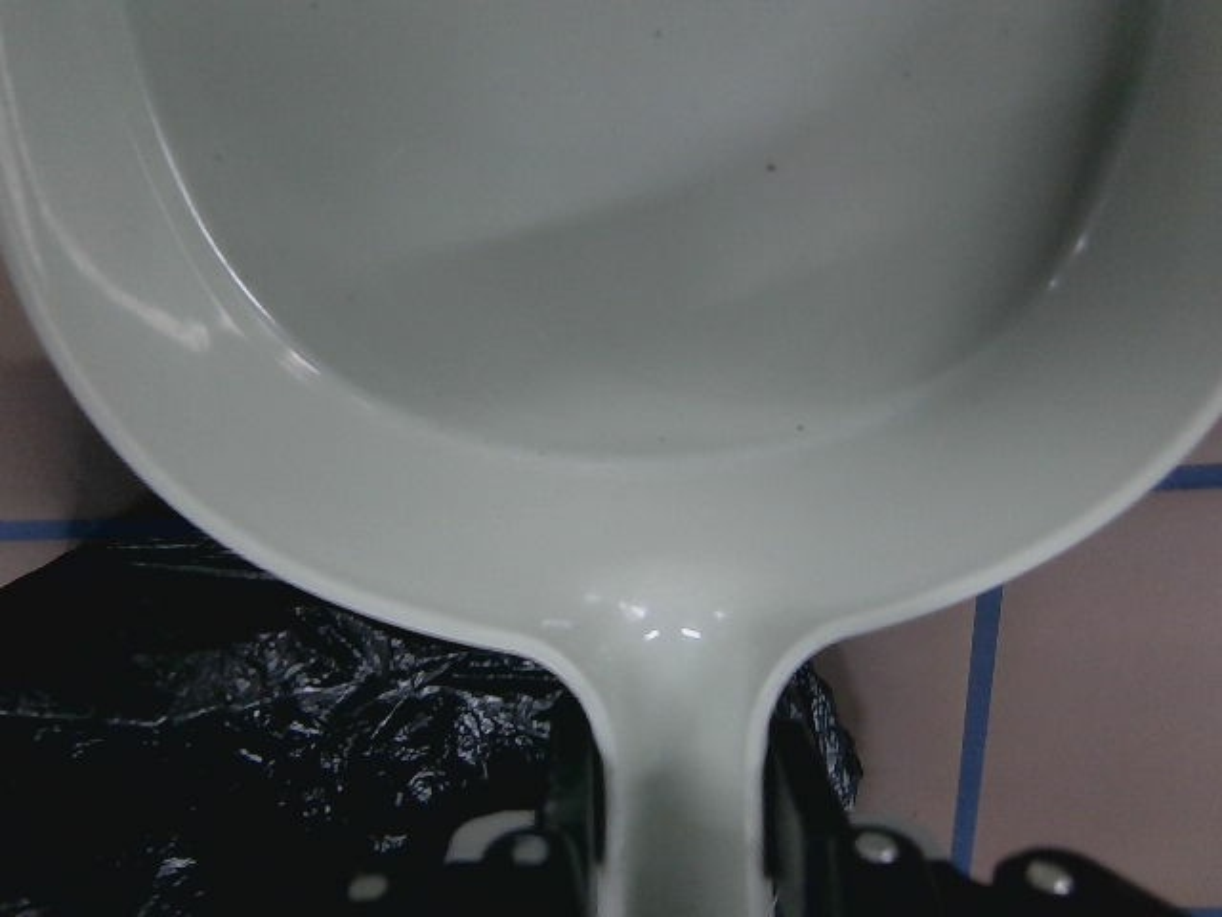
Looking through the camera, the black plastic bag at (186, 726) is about 306 millimetres away.
